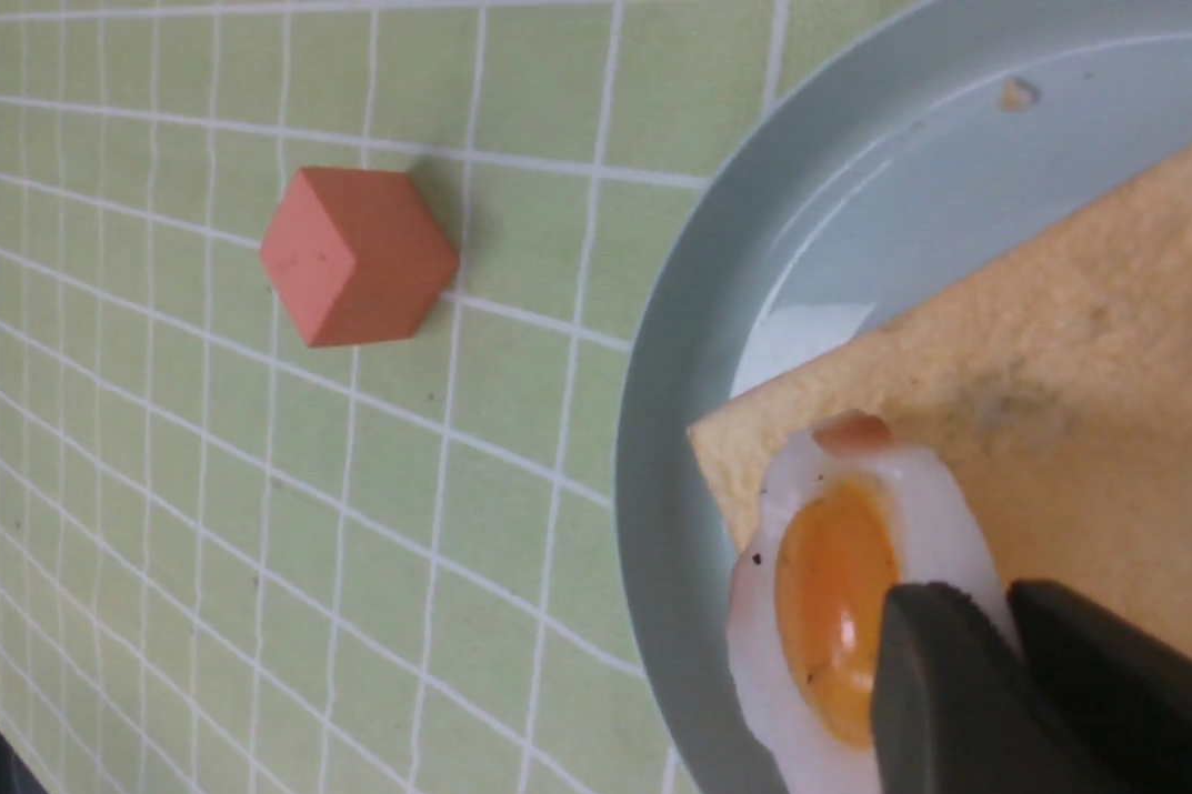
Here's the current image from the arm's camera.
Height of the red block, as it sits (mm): 36
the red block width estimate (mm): 59
